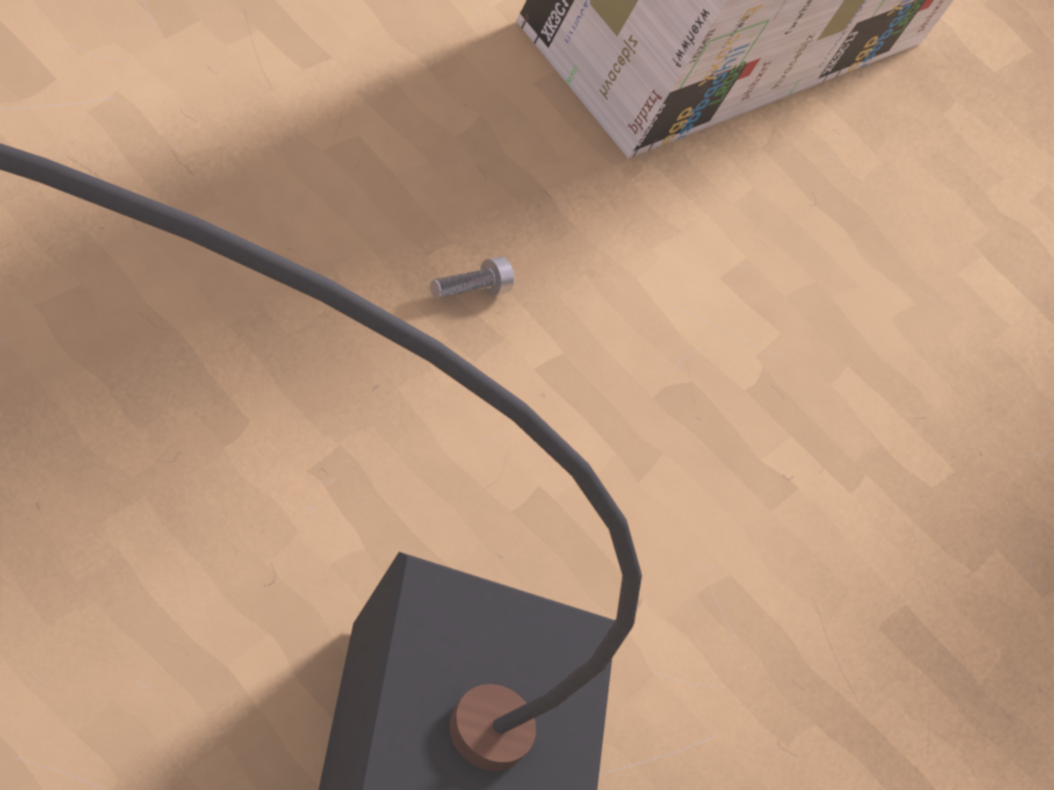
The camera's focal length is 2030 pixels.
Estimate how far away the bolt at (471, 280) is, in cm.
62.1
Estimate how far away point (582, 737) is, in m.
0.486
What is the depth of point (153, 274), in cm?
57.0
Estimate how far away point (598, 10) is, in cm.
65.2
